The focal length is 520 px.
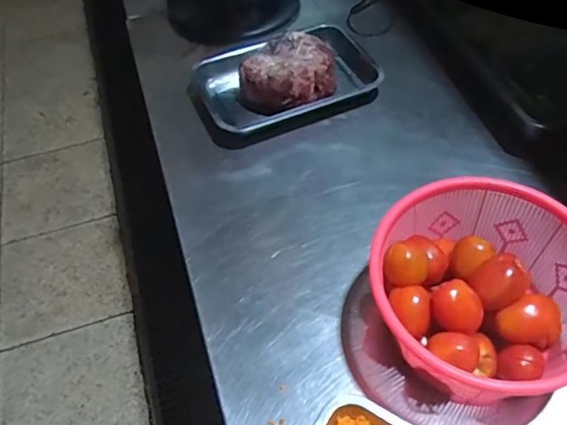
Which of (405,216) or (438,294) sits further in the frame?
(405,216)

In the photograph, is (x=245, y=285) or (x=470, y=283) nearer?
(x=470, y=283)

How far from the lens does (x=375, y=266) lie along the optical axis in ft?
1.814

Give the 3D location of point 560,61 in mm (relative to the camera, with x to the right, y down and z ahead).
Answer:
(469, -255, 864)

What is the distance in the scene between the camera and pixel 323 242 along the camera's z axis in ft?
2.397

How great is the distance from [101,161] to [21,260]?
0.449 meters

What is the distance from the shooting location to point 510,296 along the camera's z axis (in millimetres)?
564

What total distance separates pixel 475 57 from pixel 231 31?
47.1 cm

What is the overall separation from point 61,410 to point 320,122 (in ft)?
3.516

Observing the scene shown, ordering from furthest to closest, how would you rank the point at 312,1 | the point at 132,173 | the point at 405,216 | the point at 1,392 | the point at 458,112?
the point at 132,173, the point at 1,392, the point at 312,1, the point at 458,112, the point at 405,216

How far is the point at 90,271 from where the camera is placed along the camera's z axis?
164.1 cm

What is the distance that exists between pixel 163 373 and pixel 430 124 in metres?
0.990

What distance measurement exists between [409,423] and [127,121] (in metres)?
1.708

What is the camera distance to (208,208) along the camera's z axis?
29.61 inches

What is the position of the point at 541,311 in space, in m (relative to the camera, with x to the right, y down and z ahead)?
(0.289, 0.111, 0.572)

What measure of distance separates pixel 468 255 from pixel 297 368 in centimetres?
24.6

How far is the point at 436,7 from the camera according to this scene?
0.997 meters

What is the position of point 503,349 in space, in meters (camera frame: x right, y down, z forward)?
(0.248, 0.155, 0.579)

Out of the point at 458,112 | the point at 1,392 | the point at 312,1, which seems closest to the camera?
the point at 458,112

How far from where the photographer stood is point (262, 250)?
0.726 metres

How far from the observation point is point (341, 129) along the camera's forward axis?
855mm

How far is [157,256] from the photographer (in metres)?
1.645
